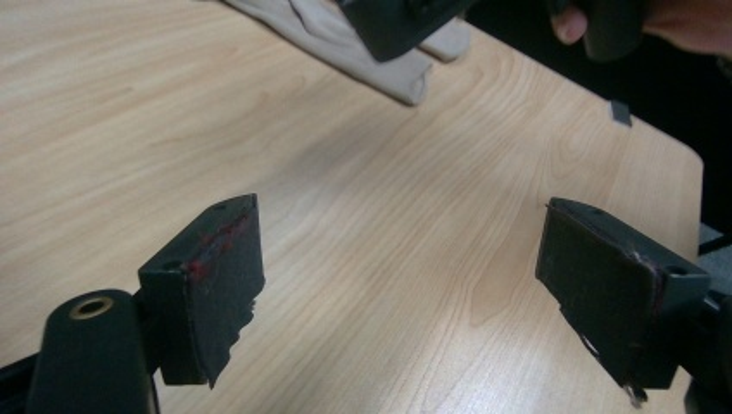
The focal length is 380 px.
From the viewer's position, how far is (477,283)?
0.233m

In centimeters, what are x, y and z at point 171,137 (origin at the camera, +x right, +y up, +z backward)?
(-13.0, 4.7, -25.0)

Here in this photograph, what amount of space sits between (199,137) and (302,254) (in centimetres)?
11.4

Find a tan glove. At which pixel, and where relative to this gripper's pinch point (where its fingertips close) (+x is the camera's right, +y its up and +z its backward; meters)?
(346, 43), offset (-0.029, 0.167, -0.252)

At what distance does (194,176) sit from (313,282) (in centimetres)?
10.2

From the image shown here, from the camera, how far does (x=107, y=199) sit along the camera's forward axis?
21.1cm

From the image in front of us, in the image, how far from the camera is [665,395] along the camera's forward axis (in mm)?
213

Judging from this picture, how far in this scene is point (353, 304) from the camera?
206 millimetres

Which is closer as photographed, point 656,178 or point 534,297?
point 534,297

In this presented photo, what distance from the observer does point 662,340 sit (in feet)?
0.219

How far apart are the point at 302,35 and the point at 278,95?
0.094 metres

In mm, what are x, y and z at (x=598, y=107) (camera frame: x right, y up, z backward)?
(261, 112, -419)

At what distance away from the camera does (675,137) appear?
1.417 feet

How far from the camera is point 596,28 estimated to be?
181 millimetres

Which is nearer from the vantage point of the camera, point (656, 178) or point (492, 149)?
point (492, 149)

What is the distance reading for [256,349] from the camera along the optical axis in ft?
0.590

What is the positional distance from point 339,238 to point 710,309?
0.183 m

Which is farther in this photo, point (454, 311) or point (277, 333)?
point (454, 311)
